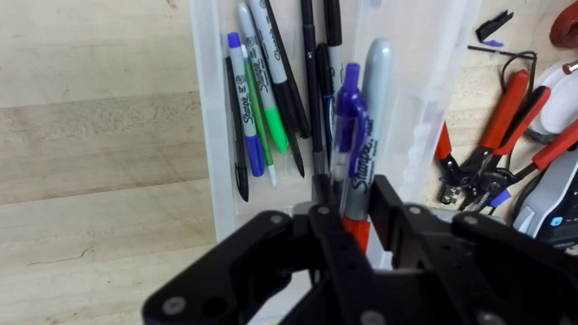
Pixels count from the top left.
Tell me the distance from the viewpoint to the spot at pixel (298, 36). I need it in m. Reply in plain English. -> 0.280 metres or so.
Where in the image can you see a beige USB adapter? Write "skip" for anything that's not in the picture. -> skip
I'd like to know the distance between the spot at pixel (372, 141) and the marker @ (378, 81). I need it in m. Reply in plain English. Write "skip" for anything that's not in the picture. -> My estimate is 0.026 metres.
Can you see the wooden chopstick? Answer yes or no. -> No.
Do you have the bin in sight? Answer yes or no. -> Yes.
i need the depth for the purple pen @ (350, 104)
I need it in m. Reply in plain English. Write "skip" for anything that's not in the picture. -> Close to 0.139 metres.
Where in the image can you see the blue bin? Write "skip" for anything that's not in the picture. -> skip
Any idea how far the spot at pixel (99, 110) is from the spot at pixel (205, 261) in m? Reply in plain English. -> The distance is about 0.244 metres.
